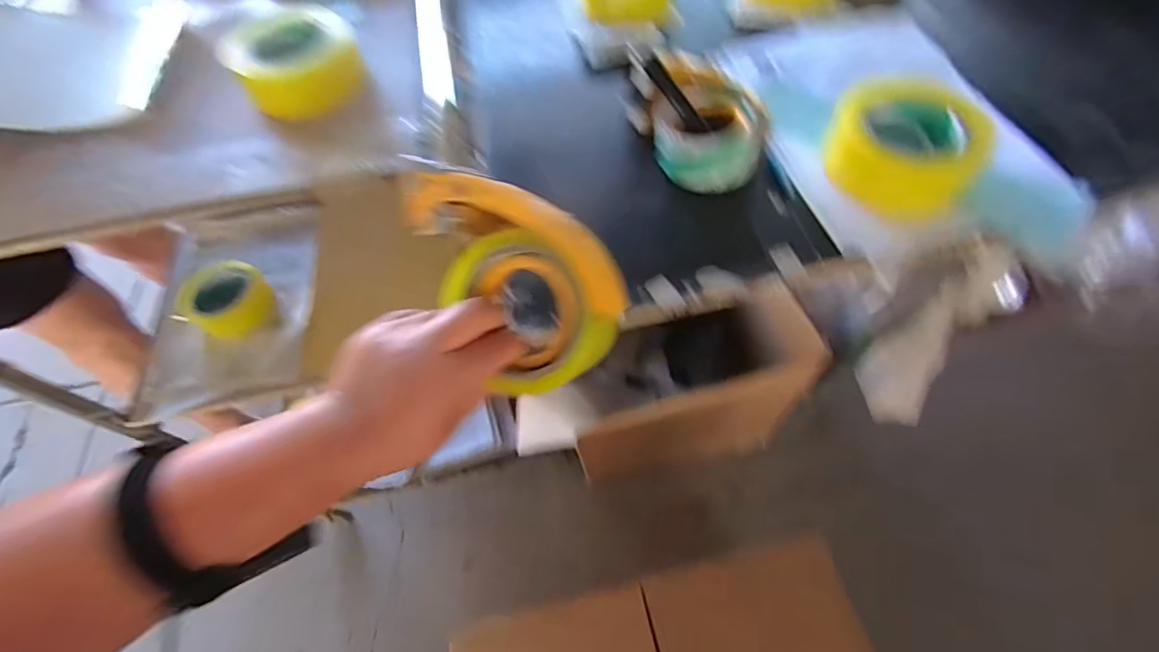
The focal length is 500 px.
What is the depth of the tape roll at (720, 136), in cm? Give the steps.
Edge pixels: (694, 57), (694, 193)
Real span ≈ 13.0 cm
Span in the image = 193 - 57 = 136 px
Distance from the camera = focal length · real span / span in the image = 500 · 13.0 / 136 = 47.8 cm
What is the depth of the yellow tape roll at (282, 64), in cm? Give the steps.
Edge pixels: (220, 62), (364, 62)
Real span ≈ 15.1 cm
Span in the image = 364 - 220 = 144 px
Distance from the camera = focal length · real span / span in the image = 500 · 15.1 / 144 = 52.4 cm
